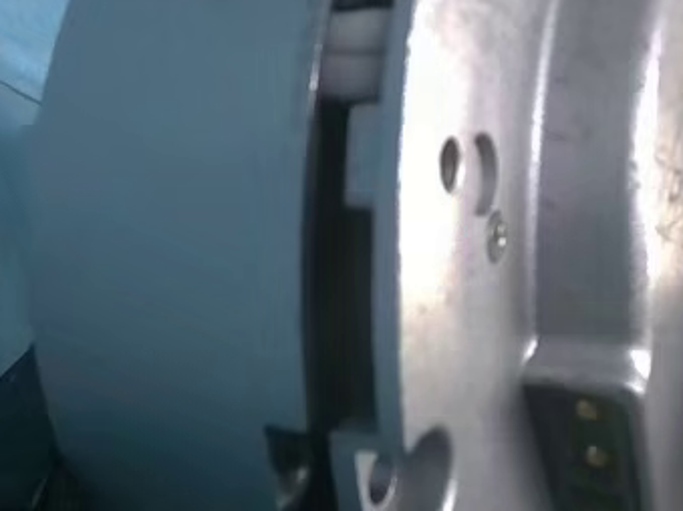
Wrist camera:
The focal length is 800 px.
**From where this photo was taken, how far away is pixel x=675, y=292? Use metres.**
about 0.071 m

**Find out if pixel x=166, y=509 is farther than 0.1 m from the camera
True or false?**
false

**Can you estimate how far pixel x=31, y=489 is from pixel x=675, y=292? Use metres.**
about 0.058 m

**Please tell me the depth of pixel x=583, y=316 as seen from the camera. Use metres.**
about 0.066 m

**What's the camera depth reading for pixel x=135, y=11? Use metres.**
about 0.061 m

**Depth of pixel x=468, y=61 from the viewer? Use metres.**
about 0.056 m

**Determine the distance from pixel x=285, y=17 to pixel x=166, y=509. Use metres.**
about 0.039 m

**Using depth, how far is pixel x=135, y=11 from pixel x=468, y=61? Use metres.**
about 0.026 m

